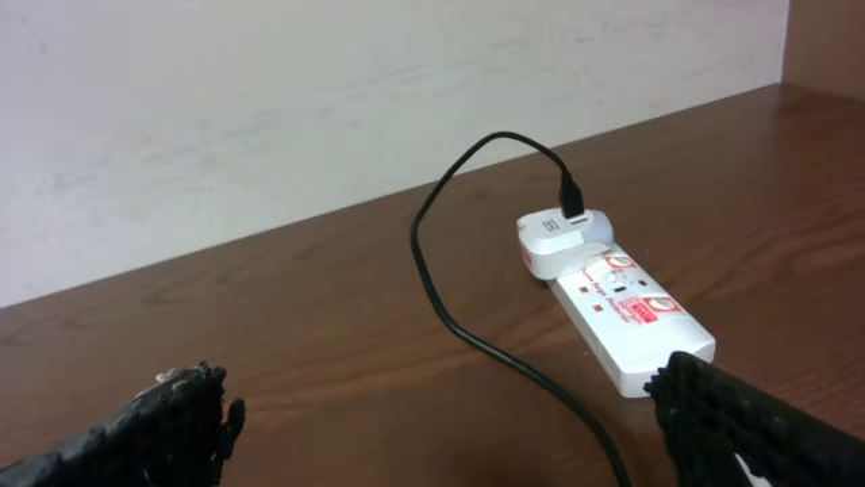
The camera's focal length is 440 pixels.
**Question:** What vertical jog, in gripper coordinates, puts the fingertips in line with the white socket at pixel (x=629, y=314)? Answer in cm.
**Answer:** 9.1 cm down.

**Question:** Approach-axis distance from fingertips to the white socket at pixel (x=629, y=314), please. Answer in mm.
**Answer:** Around 170 mm.

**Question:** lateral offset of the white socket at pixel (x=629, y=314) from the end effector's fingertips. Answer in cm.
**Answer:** 13.0 cm right.

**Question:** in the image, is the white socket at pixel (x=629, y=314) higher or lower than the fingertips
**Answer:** Higher.

